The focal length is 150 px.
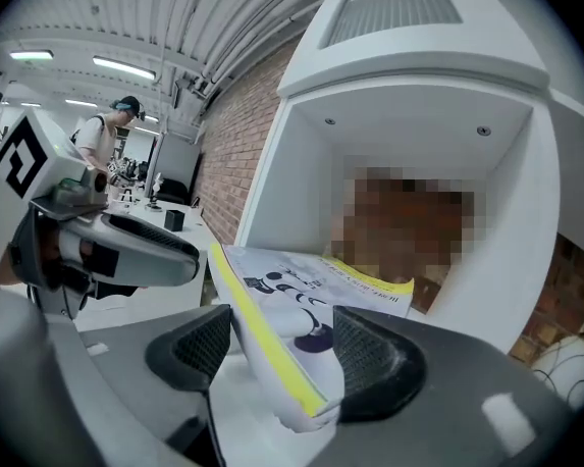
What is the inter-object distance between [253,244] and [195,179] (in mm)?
2148

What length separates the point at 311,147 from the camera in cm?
23.1

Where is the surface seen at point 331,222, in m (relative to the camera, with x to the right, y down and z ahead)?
(0.096, -0.025, 0.365)

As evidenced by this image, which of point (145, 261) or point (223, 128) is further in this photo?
point (223, 128)

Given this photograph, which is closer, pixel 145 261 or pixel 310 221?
pixel 145 261

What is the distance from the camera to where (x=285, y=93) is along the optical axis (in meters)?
0.18

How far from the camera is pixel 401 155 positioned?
20.2cm

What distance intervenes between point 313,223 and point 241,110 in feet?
4.59

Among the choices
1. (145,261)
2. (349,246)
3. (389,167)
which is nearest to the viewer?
(145,261)

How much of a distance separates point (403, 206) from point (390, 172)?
0.341 feet

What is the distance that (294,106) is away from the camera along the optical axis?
0.18 metres

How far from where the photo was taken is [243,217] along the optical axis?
22.4 cm

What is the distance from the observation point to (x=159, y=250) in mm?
85

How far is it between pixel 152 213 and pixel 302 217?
50.67 inches

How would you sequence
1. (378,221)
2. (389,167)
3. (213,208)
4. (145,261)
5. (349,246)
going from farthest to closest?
(213,208), (349,246), (378,221), (389,167), (145,261)

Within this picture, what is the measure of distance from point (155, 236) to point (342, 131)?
28.2 centimetres

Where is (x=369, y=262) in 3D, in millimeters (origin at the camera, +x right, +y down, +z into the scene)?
(200, 76, 376)

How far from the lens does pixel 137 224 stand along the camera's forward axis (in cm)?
11.4

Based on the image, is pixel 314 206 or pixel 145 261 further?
pixel 314 206

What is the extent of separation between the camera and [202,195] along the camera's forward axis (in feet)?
4.77

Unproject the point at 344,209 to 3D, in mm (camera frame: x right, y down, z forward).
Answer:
(156, -69, 437)

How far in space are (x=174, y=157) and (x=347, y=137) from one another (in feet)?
7.07

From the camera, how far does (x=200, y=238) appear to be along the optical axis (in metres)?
0.91
